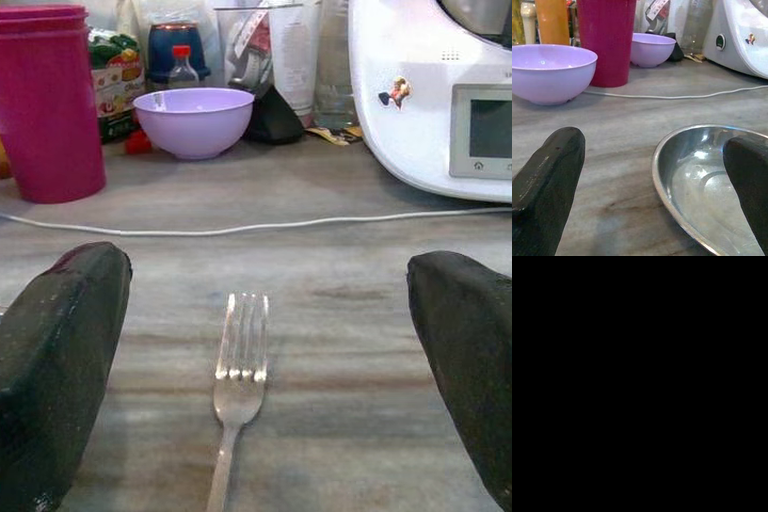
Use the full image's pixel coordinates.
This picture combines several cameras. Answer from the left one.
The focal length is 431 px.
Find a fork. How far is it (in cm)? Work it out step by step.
Pixel: (238, 384)
Edge pixels: (212, 401), (262, 404)
Apparent span = sqrt((262 - 212)^2 + (404 - 401)^2) = 50 px
Real span: about 2.3 cm
Depth = focal length * real span / apparent span = 431 * 2.3 / 50 = 19.8 cm
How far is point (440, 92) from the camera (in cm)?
36.8
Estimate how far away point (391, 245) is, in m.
0.320
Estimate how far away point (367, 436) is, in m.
0.182
